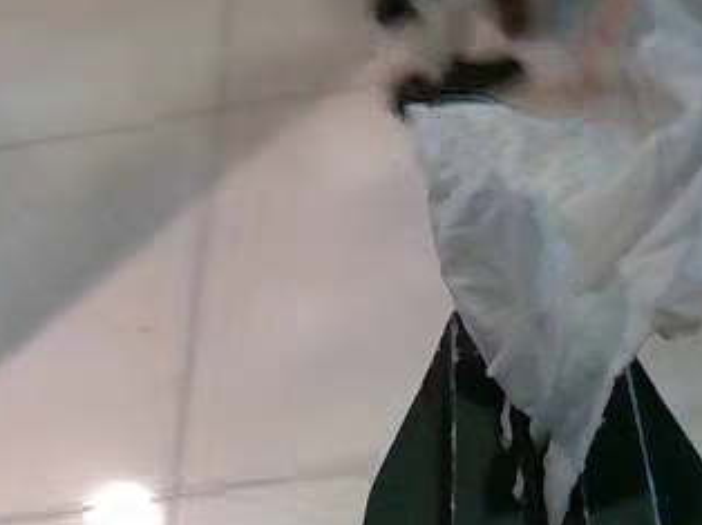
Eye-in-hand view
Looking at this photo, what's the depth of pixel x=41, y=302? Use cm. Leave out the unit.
107.9
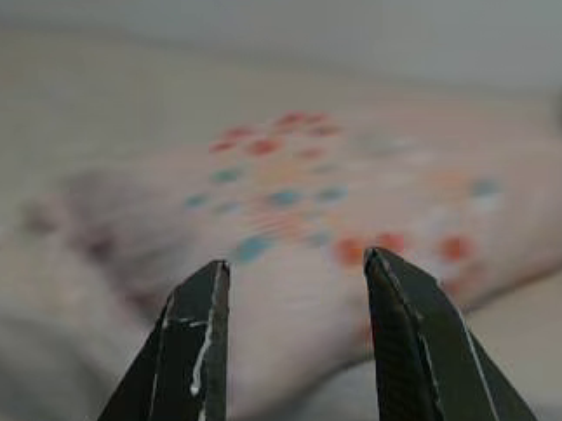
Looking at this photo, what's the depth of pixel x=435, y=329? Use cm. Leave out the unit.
9.1
